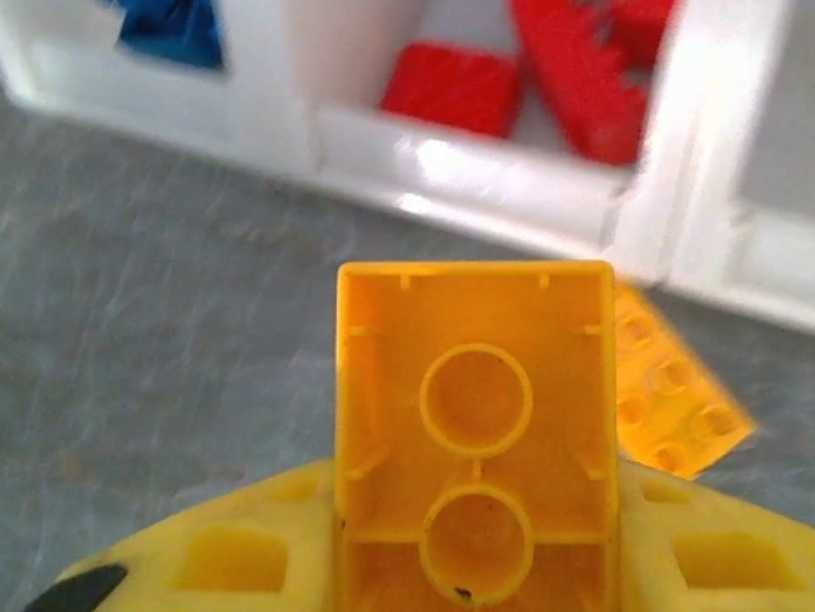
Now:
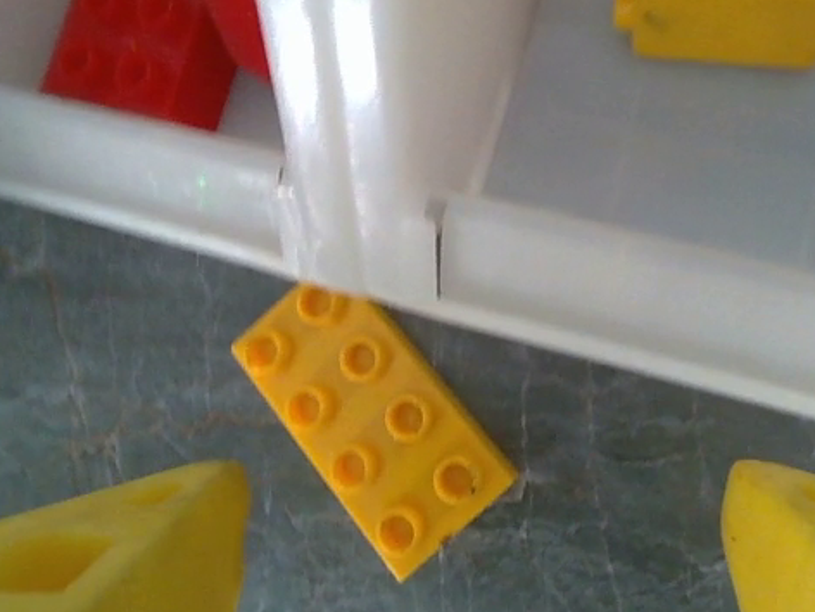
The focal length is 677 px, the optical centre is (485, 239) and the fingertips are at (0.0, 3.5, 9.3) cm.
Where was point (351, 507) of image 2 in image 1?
[629, 440]
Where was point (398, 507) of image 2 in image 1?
[666, 442]
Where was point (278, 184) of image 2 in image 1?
[616, 197]
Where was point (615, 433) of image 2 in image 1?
out of view
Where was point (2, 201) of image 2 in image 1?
[340, 200]
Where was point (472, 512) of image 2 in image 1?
[724, 450]
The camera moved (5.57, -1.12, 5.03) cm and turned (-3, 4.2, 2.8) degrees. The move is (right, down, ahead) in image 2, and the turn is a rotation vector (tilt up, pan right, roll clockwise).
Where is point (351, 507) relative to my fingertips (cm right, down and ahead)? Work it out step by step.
Match in image 1: (629, 440)
Lens distortion: small
Without the rotation = (629, 440) rotated by (3, -4.2, -2.8) degrees = (585, 394)
Disparity in x = 585 − 351 = 234 px
Pixels from centre = 585 − 485 = 100 px
Depth = (focal length × move right − pixels from centre × move ahead) / disparity = (677 × 5.57 − 100 × 5.03) / 234 = (3770.89 − 503) / 234 = 3267.89 / 234 = 14.0 cm
Right of the camera = (x − centre x) × depth / focal length = (351 − 485) × 14.0 / 677 = -2.8 cm
Down from the camera = (y − centre y) × depth / focal length = (507 − 239) × 14.0 / 677 = 5.5 cm
From the fingertips = (right, down, depth) − fingertips = (-2.8, 5.5, 14.0) − (0.0, 3.5, 9.3) = (-2.8, 2.0, 4.7) cm
If I closed now, would that point be between the fingertips? no
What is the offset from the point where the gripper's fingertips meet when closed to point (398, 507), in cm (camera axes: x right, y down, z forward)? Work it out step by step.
Match in image 1: (666, 442)
Lens distortion: small
Without the rotation = (666, 442) rotated by (3, -4.2, -2.8) degrees = (620, 393)
Disparity in x = 620 − 398 = 222 px
Pixels from centre = 620 − 485 = 135 px
Depth = (focal length × move right − pixels from centre × move ahead) / disparity = (677 × 5.57 − 135 × 5.03) / 222 = (3770.89 − 679.05) / 222 = 3091.84 / 222 = 13.9 cm
Right of the camera = (x − centre x) × depth / focal length = (398 − 485) × 13.9 / 677 = -1.8 cm
Down from the camera = (y − centre y) × depth / focal length = (507 − 239) × 13.9 / 677 = 5.5 cm
From the fingertips = (right, down, depth) − fingertips = (-1.8, 5.5, 13.9) − (0.0, 3.5, 9.3) = (-1.8, 2.0, 4.6) cm
If I closed now, would that point be between the fingertips? no
